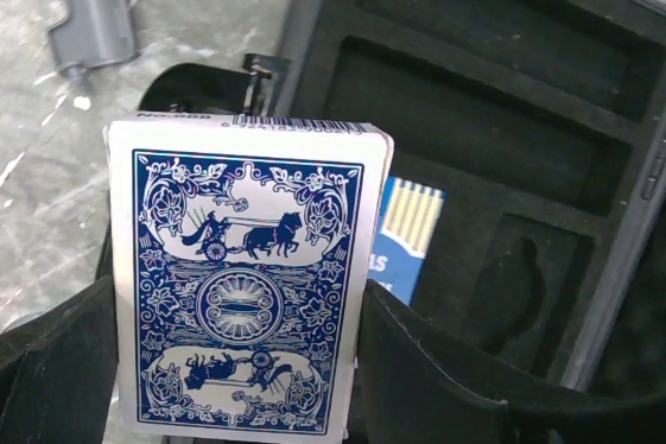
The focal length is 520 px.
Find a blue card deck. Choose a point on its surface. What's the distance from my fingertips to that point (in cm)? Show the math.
Where the fingertips would meet: at (238, 288), depth ~ 14.9 cm
Blue card deck: at (243, 198), depth ~ 12.3 cm
Ahead = object depth - fingertip depth = 12.3 - 14.9 = -2.6 cm
Right of the fingertips ~ 0.2 cm
Down from the fingertips ~ -2.4 cm
Total distance = sqrt(ahead**2 + right**2 + down**2) = sqrt((-2.6)**2 + 0.2**2 + (-2.4)**2) = 3.5 cm
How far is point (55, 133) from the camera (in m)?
0.25
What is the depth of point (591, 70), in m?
0.28
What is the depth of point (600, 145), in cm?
28.1
